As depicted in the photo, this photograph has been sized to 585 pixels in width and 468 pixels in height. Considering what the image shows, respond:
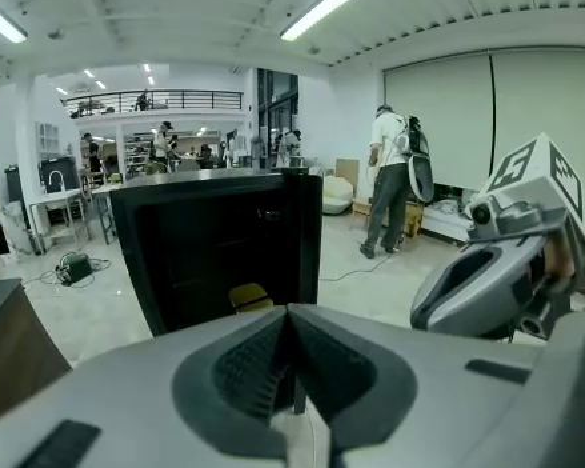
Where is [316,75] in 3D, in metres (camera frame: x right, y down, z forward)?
(0.493, -3.039, 3.156)

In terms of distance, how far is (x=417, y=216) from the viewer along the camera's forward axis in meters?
2.459

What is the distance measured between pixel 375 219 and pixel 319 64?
129.12 inches

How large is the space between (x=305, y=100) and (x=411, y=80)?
2.395 meters

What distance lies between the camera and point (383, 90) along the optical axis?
8.947 feet

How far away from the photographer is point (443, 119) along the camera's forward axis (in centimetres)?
220.9

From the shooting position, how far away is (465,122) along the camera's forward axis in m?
1.978

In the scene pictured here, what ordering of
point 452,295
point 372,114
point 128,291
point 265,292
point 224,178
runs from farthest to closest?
point 372,114 > point 128,291 > point 265,292 > point 224,178 > point 452,295

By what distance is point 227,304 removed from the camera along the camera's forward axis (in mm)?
588

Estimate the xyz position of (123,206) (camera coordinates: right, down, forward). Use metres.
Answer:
(-0.284, -0.039, 0.274)

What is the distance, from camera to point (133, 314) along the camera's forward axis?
128.8 centimetres

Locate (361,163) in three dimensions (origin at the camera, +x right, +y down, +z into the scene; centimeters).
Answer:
(127.3, -126.2, 340.7)

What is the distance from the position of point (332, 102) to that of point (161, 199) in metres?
4.216

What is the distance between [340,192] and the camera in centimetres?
353.2

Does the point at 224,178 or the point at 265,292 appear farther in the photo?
the point at 265,292

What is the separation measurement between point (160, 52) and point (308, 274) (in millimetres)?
3837

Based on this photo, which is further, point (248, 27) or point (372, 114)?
point (372, 114)

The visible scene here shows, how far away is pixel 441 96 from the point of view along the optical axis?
6.862 ft

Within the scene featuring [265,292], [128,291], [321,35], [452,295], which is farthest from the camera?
[321,35]

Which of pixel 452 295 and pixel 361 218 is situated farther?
pixel 361 218

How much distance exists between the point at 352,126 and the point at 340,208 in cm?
157.4

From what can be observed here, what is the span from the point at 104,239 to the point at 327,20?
4.485 meters

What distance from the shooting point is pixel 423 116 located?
7.968 feet
